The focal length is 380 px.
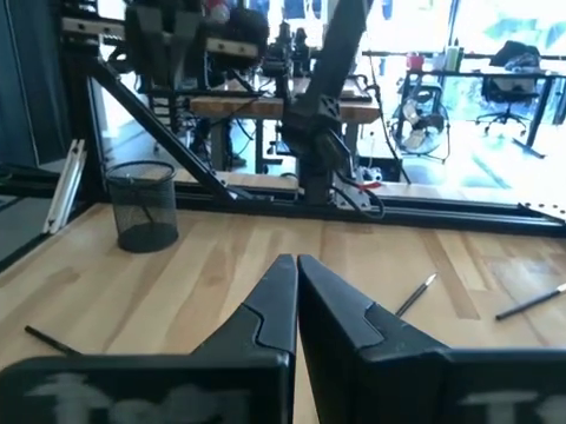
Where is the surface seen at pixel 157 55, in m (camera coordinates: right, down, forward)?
(-0.101, -0.125, 0.303)

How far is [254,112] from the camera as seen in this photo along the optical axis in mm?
1578

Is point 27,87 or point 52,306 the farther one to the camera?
point 27,87

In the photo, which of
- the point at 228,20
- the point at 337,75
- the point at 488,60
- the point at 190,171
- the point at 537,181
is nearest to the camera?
the point at 228,20

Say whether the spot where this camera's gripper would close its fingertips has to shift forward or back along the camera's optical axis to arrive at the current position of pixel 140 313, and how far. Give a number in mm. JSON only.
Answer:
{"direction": "forward", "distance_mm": 278}

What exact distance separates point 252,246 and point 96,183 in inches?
11.65

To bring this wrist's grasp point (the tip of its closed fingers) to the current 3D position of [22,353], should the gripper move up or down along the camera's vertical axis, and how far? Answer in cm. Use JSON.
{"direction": "down", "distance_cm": 11.0}

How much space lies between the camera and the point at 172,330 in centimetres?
36.9

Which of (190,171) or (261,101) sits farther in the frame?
(261,101)

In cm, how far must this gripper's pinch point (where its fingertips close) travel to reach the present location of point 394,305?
33.8

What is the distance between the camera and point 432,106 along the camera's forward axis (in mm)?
3980

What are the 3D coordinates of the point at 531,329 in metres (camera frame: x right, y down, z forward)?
(0.246, 0.117, 0.392)

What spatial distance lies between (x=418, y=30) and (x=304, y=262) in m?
4.577

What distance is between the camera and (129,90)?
0.551 metres

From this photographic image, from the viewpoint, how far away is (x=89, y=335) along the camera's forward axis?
35.6cm

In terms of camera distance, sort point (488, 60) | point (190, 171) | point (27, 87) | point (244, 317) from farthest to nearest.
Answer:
point (488, 60) → point (27, 87) → point (190, 171) → point (244, 317)

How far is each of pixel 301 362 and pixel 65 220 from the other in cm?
41.6

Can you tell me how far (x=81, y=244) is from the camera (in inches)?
20.00

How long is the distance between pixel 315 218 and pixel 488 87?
13.794 feet

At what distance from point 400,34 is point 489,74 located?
0.979m

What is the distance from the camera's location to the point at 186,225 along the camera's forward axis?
1.870 feet

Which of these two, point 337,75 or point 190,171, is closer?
point 337,75

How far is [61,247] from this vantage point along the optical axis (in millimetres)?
496

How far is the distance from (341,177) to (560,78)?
4.479 m

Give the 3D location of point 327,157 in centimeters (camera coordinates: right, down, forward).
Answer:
(6.2, -7.8, 55.5)

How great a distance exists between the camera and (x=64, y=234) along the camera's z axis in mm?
530

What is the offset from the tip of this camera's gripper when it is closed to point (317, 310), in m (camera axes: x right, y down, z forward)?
(0.002, 0.003, -0.028)
